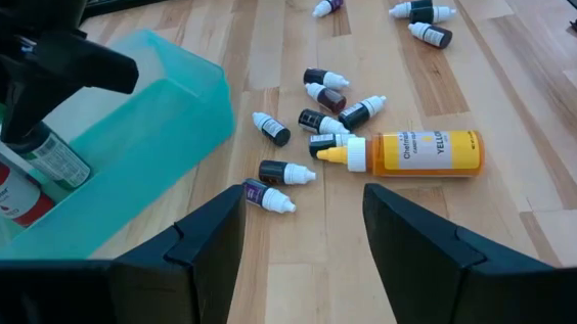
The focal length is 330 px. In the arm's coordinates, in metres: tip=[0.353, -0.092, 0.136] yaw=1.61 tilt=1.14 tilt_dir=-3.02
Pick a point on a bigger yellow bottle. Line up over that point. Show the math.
Bigger yellow bottle: pixel (417, 152)
Spot straight below the gripper: below the picture
Gap right in the picture: about 0.075 m
Gap up in the picture: about 0.101 m
Picture right, in the arm's axes = (cos(yaw), sin(yaw)) = (cos(1.61), sin(1.61)) = (-0.039, 0.999)
Picture up, in the arm's axes = (-sin(yaw), cos(yaw)) = (-0.999, -0.039)
Move = gap right * picture right + gap up * picture up = 0.075 * (-0.039, 0.999) + 0.101 * (-0.999, -0.039) = (-0.104, 0.071) m
Target = tip + move = (0.353, -0.092) + (-0.104, 0.071) = (0.249, -0.021) m
Length of the move = sqrt((-0.104)^2 + 0.071^2) = 0.126 m
Lined up already (within 0.02 m)? 0.126 >= 0.02, so no
